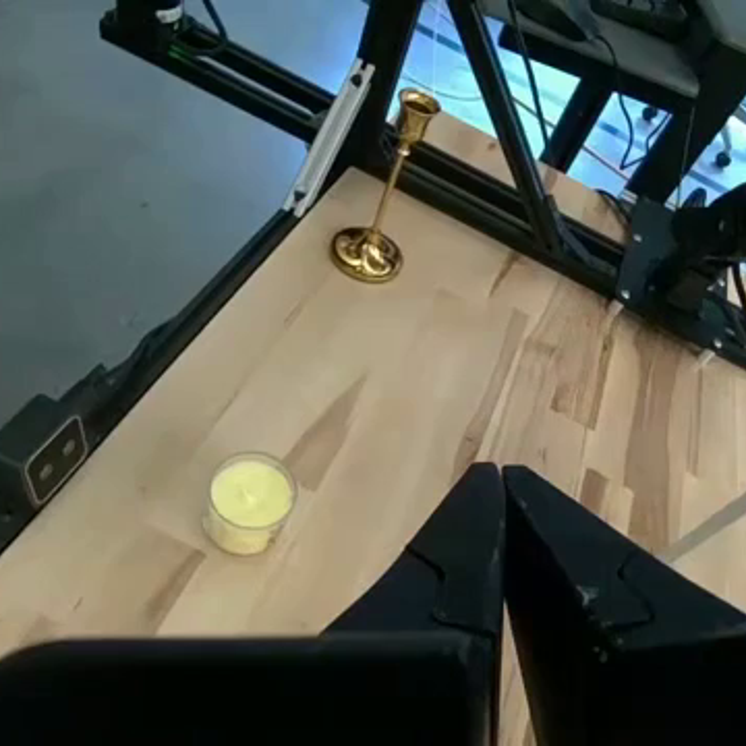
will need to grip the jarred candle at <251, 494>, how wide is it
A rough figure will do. 5 centimeters
